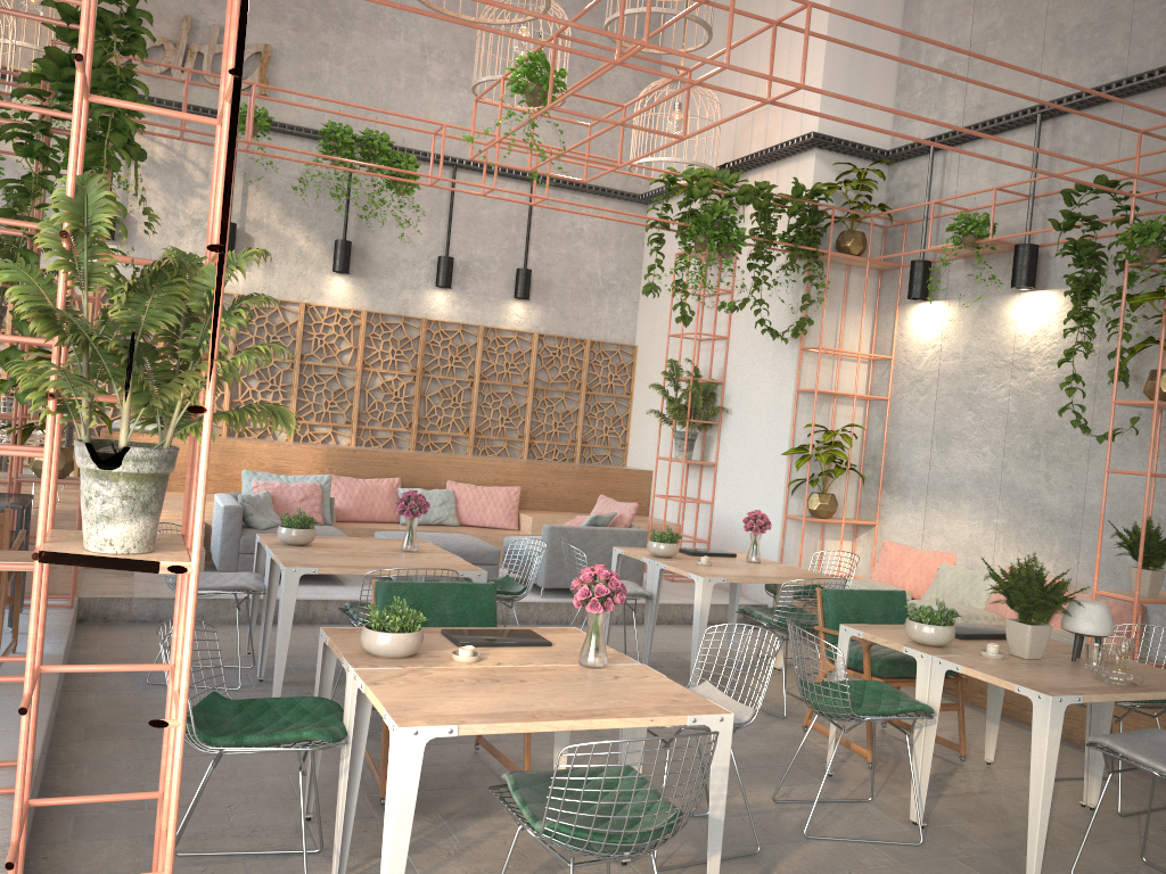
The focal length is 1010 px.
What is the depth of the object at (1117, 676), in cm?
463.1
